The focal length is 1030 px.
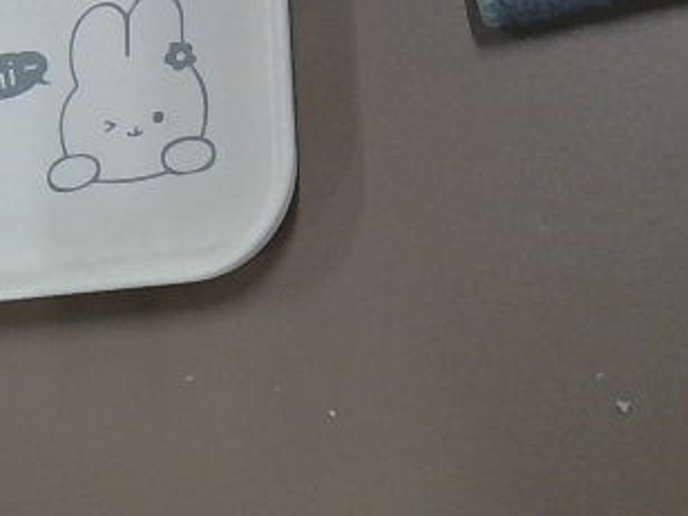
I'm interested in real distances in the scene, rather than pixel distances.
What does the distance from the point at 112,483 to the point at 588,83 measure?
0.183 m

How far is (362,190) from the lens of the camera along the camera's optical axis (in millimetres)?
304

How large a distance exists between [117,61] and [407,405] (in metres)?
0.147

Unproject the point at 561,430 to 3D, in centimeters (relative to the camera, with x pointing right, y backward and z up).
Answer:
(5.8, -27.8, -4.6)

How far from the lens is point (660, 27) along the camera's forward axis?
286mm

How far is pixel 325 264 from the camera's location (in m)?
0.304

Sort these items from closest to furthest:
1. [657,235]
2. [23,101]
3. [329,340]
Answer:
[657,235] → [329,340] → [23,101]

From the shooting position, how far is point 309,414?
0.299 m

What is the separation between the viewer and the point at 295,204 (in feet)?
1.017

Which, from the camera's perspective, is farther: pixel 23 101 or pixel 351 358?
pixel 23 101

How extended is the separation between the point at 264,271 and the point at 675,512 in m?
0.130

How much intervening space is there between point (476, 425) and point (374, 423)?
0.029 metres

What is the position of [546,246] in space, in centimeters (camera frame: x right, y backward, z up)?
(5.5, -28.6, 0.3)

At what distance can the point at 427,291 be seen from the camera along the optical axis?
294 mm

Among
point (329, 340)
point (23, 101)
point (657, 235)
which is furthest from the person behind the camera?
point (23, 101)

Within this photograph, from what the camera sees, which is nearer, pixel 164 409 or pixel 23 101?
pixel 164 409

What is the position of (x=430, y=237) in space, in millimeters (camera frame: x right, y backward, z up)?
(24, -296, 6)

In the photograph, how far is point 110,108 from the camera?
332mm

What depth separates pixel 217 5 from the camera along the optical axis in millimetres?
326

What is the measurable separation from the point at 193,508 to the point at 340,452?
1.92 inches

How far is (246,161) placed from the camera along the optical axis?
314 millimetres

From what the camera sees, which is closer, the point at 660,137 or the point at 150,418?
the point at 660,137

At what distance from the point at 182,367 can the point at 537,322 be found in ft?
0.350
